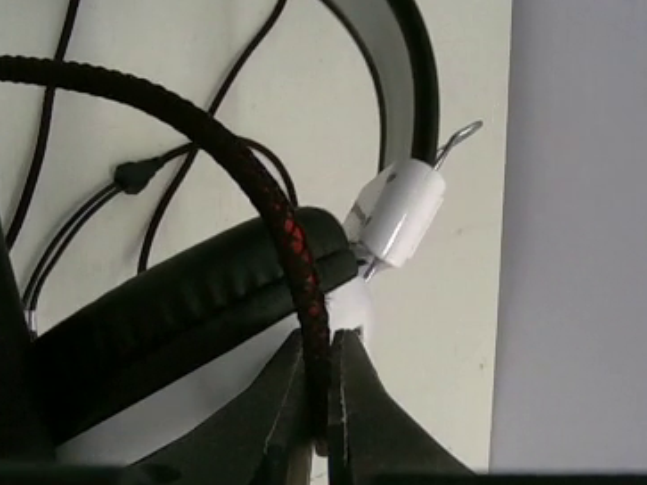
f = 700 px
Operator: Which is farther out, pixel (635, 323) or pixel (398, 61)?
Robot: Probably pixel (635, 323).
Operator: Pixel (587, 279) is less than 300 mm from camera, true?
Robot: no
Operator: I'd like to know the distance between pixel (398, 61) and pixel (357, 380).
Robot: Estimated: 139 mm.
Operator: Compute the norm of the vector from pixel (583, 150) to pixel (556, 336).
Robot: 163 mm
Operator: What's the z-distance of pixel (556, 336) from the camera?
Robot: Estimated at 609 mm.
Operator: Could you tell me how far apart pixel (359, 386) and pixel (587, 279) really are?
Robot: That's roughly 530 mm.
